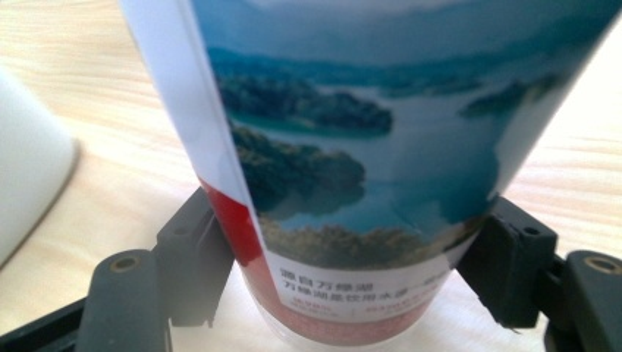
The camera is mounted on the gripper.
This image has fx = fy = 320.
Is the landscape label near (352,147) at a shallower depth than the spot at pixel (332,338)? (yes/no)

Yes

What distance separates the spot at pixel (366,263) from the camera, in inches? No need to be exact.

Roughly 2 in

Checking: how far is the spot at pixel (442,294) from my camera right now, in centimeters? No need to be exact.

Roughly 14 cm

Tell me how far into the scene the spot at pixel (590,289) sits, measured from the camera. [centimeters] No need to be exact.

Roughly 6 cm

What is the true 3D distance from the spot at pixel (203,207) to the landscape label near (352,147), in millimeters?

Roughly 53 mm

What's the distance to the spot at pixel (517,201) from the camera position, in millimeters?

Roughly 159 mm

